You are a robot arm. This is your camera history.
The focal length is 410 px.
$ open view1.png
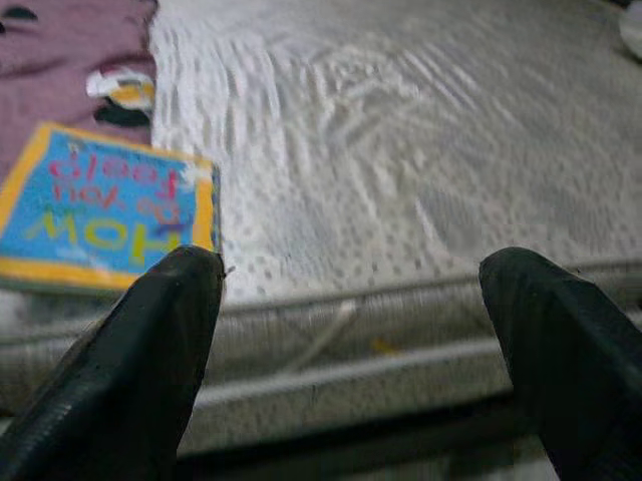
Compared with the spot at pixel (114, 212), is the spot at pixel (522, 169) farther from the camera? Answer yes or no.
Yes
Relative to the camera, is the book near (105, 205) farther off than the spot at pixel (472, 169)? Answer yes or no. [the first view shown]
No
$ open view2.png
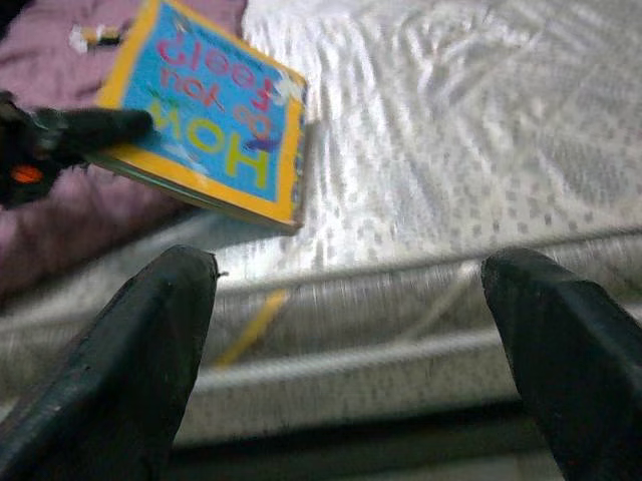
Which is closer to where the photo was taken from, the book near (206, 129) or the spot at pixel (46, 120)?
The spot at pixel (46, 120)
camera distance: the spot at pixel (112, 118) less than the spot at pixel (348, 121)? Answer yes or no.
Yes
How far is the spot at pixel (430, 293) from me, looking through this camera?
30.1 cm
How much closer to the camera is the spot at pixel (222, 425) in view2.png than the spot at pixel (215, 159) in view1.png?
7.5 cm
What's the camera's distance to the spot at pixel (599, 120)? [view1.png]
61.7 cm
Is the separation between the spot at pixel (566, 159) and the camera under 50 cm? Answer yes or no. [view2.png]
Yes
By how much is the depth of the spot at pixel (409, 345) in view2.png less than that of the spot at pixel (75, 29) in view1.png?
29.0 cm
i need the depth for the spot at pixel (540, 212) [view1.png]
44.0 cm
